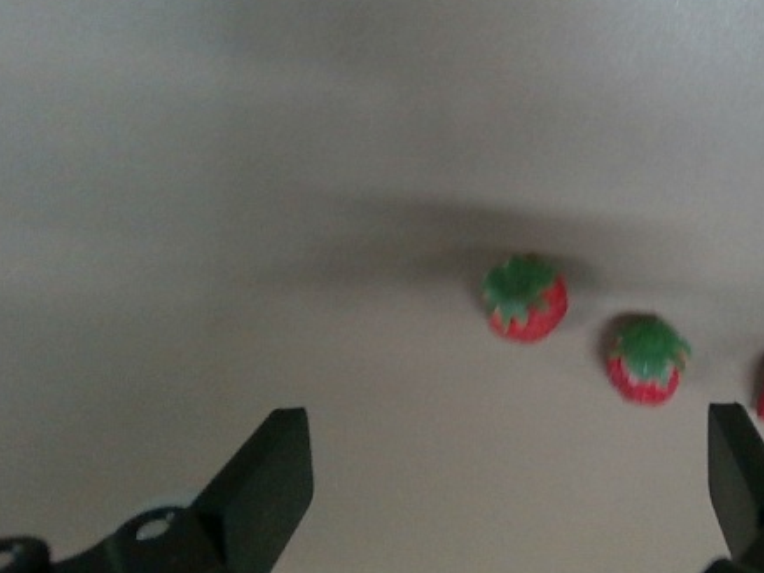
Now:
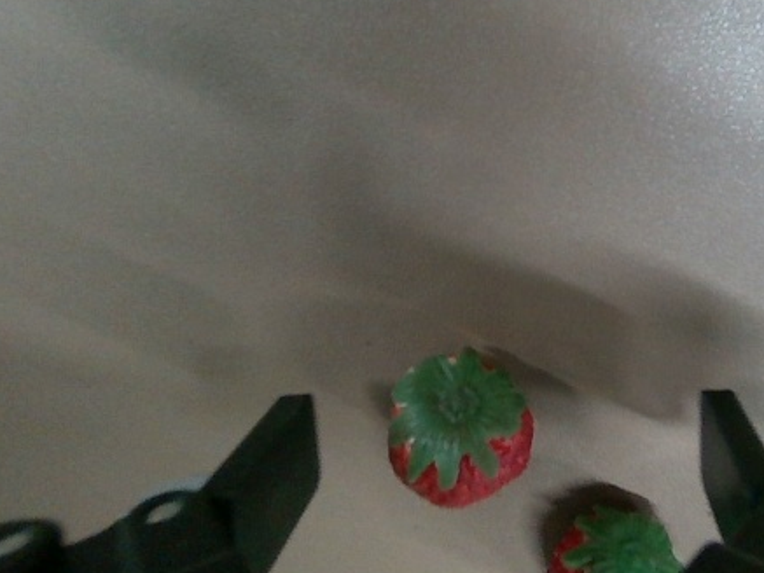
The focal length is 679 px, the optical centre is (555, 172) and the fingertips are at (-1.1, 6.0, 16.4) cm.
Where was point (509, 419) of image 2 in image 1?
[546, 279]
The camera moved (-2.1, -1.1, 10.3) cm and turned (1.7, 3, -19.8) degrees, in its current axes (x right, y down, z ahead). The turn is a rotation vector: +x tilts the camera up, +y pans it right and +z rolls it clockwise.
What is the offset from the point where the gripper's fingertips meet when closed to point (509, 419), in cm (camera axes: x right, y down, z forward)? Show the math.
In image 1: (546, 279)
Lens distortion: small
With the camera's turn undone = (546, 279) rotated by (-1.7, -3, 19.8) degrees = (471, 284)
Parallax in y = 284 - 419 = -135 px
Pixels from centre = 284 - 172 = 112 px
Depth = (focal length * move down - pixels from centre * move ahead) / parallax = (679 * (-1.1) - 112 * 10.3) / (-135) = (-746.9 - 1153.6) / (-135) = -1900.5 / (-135) = 14.1 cm
Right of the camera = (x - centre x) * depth / focal length = (509 - 555) * 14.1 / 679 = -1.0 cm
Down from the camera = (y - centre y) * depth / focal length = (419 - 172) * 14.1 / 679 = 5.1 cm
From the fingertips = (right, down, depth) - fingertips = (-1.0, 5.1, 14.1) - (-1.1, 6.0, 16.4) = (0.1, -0.9, -2.3) cm
Would the fingertips close on that exact spot? maybe
